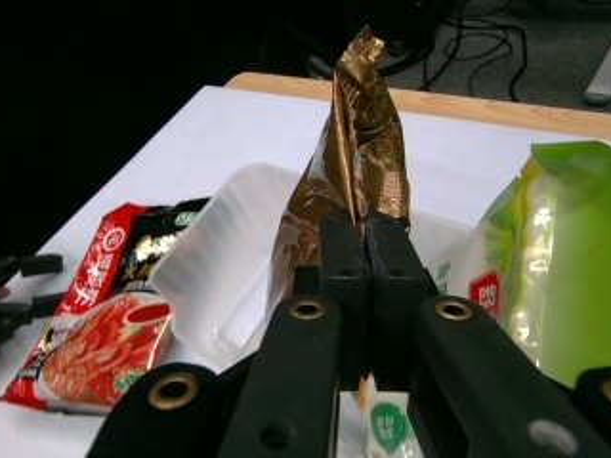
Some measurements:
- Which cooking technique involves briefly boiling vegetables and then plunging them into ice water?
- Blanching
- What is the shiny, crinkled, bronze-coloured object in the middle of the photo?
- A foil food packet
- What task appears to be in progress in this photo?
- A gripper appears to be picking up or placing a packaged item at a plastic container.
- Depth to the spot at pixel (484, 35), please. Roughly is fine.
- 158 cm.
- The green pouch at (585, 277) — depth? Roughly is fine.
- 13 cm.
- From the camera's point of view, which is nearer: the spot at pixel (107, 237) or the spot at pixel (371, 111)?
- The spot at pixel (371, 111).
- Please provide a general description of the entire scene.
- A black gripper holds a shiny bronze-coloured packet over a translucent white container on a white tabletop with a wooden edge. A red and black food package lies to the left, and a large green package stands to the right. Dark cables are visible on the floor in the background.
